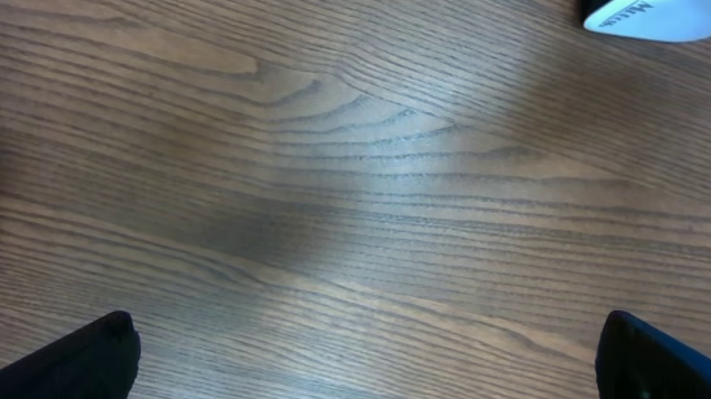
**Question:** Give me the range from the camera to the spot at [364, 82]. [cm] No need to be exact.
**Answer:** ~26 cm.

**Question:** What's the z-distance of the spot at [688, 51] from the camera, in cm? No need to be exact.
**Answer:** ~29 cm.

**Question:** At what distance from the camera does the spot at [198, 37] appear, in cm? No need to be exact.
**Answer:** ~25 cm.

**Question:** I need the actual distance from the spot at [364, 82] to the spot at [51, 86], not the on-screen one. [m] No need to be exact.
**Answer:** ~0.19 m.

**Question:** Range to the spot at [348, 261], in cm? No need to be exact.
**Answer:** ~28 cm.

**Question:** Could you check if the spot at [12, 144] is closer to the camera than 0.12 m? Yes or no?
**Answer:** No.

